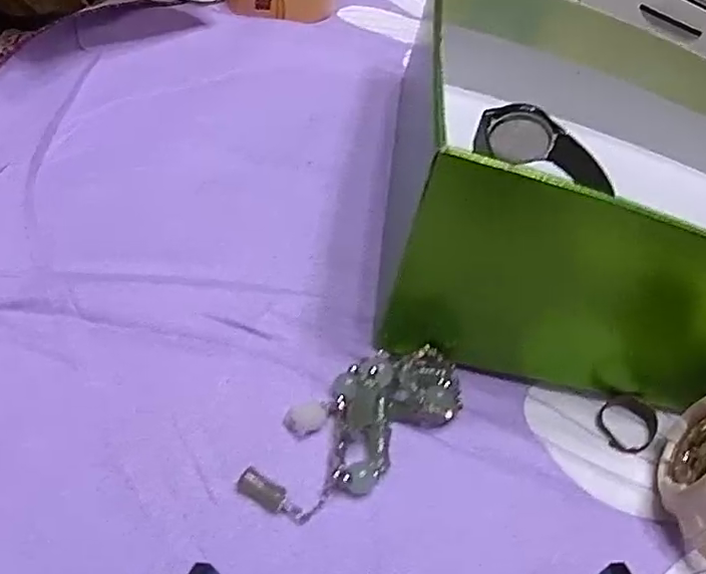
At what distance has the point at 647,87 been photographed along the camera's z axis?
31.2 centimetres

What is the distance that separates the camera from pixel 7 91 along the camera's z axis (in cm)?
26.4

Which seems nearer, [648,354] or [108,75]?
[648,354]

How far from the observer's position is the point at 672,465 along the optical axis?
0.17m

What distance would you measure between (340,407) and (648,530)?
100 mm

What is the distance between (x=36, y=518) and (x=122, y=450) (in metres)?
0.03

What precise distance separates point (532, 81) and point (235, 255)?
0.21 metres

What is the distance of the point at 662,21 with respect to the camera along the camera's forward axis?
1662mm

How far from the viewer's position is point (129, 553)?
0.13m

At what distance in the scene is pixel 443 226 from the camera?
0.503 ft

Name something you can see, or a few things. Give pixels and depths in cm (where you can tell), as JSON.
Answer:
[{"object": "pale green bead necklace", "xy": [398, 396]}, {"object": "purple cloth", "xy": [57, 376], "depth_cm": 16.1}, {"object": "black watch", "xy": [523, 135], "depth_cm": 27.2}, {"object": "black ring", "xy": [629, 421]}, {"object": "green box", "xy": [659, 296], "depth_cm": 15.9}]

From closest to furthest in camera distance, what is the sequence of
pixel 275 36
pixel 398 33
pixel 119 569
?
pixel 119 569 < pixel 275 36 < pixel 398 33

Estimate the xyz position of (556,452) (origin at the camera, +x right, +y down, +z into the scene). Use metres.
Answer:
(0.061, 0.048, 0.173)

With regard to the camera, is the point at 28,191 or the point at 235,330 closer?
the point at 235,330

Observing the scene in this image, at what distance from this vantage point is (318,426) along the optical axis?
16.3cm

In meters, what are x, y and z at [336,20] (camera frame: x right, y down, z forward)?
(-0.014, -0.178, 0.383)

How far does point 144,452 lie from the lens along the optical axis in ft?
0.49
